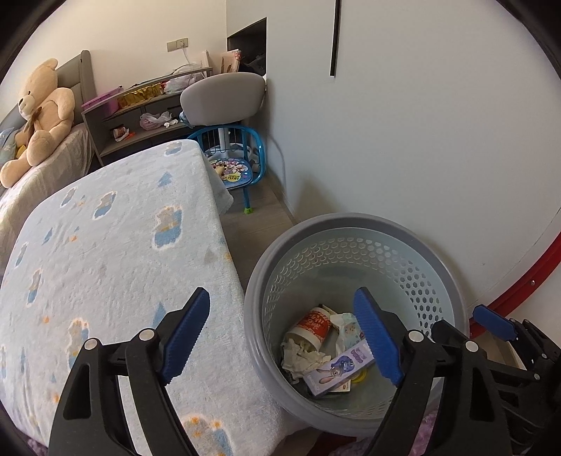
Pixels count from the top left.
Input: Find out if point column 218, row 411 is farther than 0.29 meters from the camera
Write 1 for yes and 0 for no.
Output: 0
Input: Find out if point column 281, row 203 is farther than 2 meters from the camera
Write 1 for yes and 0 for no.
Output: 0
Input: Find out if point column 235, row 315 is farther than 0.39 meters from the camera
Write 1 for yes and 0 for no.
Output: 0
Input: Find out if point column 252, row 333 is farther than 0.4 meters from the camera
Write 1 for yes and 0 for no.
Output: 0
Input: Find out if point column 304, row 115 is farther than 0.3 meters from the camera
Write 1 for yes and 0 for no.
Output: 1
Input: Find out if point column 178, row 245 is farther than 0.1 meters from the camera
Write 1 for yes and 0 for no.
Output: 1
